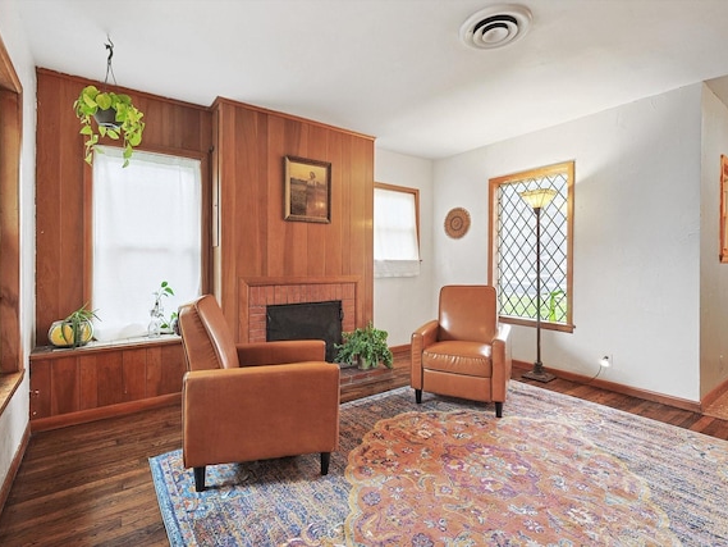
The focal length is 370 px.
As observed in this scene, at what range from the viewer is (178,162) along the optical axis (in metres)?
3.15

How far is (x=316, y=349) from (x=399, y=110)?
2.30 m

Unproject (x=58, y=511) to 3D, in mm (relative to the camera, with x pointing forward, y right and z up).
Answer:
(1638, -1381, -1073)

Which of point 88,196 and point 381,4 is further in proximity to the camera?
point 88,196

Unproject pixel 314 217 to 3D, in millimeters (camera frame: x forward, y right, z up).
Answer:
(3626, -493, 549)

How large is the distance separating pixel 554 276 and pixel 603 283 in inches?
20.0

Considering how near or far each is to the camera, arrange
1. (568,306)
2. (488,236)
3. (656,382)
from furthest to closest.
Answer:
(488,236), (568,306), (656,382)

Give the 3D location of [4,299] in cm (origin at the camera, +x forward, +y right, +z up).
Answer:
(193, -192, -14)

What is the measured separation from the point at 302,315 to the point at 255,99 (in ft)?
6.39

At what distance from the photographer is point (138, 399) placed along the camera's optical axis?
2.76 metres

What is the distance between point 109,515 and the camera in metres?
1.63

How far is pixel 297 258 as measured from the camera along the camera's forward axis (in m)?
3.53

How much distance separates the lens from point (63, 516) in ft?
5.27

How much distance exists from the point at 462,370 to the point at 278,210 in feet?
6.84

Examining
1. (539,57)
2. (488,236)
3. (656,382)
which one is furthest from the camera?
(488,236)

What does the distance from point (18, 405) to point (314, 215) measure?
2521 mm

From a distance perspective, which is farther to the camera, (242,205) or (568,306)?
(568,306)

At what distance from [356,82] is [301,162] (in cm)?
95

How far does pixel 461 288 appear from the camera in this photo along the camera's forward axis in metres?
3.37

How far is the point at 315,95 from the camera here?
3.07 meters

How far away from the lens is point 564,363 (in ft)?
12.3

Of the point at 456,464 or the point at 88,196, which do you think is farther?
the point at 88,196

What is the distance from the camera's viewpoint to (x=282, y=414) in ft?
6.03
